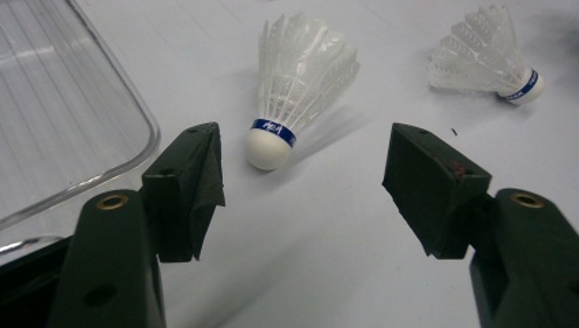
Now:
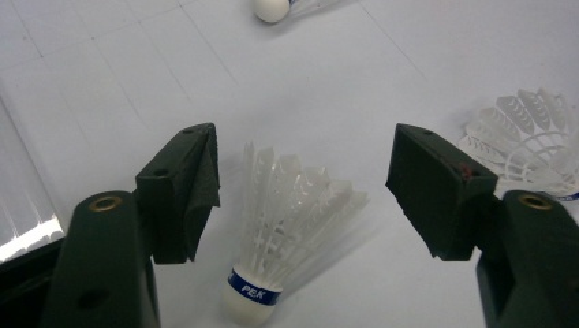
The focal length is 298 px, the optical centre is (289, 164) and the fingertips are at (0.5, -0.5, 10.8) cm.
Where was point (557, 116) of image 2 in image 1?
[497, 29]
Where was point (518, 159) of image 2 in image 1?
[475, 74]
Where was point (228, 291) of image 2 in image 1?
[251, 132]
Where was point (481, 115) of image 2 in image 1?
[441, 44]
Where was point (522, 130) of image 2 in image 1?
[474, 50]
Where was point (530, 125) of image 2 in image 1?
[479, 44]
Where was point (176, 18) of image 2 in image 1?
out of view
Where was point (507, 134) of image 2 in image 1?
[464, 56]
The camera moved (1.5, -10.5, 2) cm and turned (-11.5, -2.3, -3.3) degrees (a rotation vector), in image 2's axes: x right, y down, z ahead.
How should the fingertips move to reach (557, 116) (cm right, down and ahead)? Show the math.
In image 1: (497, 29)
Lens distortion: small
With the camera's turn undone = (497, 29) rotated by (11.5, 2.3, 3.3) degrees = (553, -42)
Disparity in y = -42 - 116 = -158 px
Pixels from centre = -42 - 164 = -206 px
Depth = (focal length * move down - pixels from centre * move ahead) / disparity = (298 * (-10.5) - (-206) * 2) / (-158) = (-3129 - (-412)) / (-158) = -2717 / (-158) = 17.2 cm
Right of the camera: about 15.7 cm
Down from the camera: about -2.8 cm
Offset = (right, down, depth) - fingertips = (15.7, -2.8, 17.2) - (0.5, -0.5, 10.8) = (15.2, -2.3, 6.4) cm
Would the fingertips close on that exact spot? no
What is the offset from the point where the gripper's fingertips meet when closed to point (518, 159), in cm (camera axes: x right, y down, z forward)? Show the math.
In image 1: (475, 74)
Lens distortion: small
With the camera's turn undone = (475, 74) rotated by (11.5, 2.3, 3.3) degrees = (516, 13)
Disparity in y = 13 - 159 = -146 px
Pixels from centre = 13 - 164 = -151 px
Depth = (focal length * move down - pixels from centre * move ahead) / disparity = (298 * (-10.5) - (-151) * 2) / (-146) = (-3129 - (-302)) / (-146) = -2827 / (-146) = 19.4 cm
Right of the camera: about 15.1 cm
Down from the camera: about -0.3 cm
Offset = (right, down, depth) - fingertips = (15.1, -0.3, 19.4) - (0.5, -0.5, 10.8) = (14.6, 0.2, 8.6) cm
Would the fingertips close on that exact spot? no
